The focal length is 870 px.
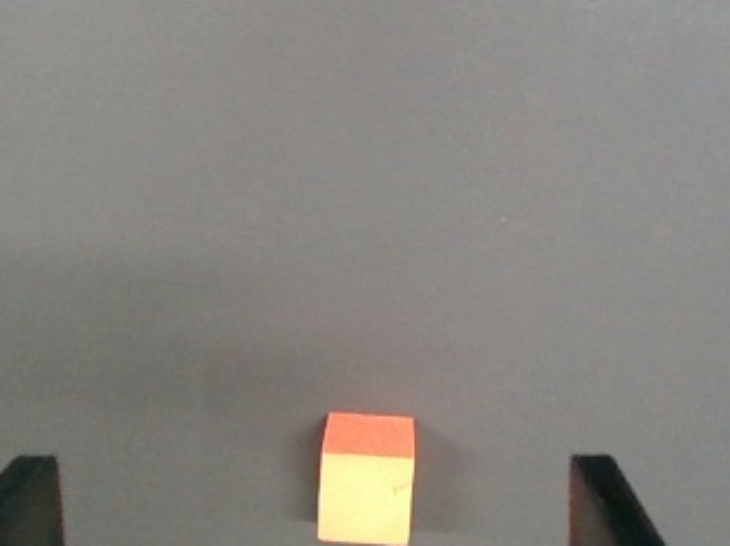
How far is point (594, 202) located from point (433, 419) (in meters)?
0.190

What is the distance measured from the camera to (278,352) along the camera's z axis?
619 mm

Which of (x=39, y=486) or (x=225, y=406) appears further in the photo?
(x=225, y=406)

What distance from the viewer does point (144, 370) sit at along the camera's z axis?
2.054 ft

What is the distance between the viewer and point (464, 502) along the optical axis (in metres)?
0.645

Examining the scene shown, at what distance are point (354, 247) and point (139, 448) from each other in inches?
8.60

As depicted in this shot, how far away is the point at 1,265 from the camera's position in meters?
0.609

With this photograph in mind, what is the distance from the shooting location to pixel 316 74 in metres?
0.564

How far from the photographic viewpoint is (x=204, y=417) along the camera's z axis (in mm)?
634

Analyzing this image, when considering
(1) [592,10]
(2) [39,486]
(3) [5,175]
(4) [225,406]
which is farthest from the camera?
(4) [225,406]

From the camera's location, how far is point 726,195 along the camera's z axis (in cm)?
57.7

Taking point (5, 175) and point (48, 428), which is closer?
point (5, 175)

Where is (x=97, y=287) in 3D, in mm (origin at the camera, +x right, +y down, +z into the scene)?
(-188, 9, 610)

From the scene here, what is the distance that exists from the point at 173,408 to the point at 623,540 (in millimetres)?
540

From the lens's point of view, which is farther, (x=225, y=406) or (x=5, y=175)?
(x=225, y=406)

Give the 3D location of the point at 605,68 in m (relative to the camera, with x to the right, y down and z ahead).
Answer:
(0.157, -0.134, 0.556)

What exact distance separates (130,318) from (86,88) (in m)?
0.164

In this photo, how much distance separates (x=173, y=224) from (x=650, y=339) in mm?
338

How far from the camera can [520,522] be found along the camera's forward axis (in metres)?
0.648

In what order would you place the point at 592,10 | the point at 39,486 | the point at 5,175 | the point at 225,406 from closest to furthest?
the point at 39,486 < the point at 592,10 < the point at 5,175 < the point at 225,406

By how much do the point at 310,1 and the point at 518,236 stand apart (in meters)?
0.210

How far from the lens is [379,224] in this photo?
23.25 inches

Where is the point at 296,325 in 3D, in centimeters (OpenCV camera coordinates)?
(-4.8, 3.5, 61.2)
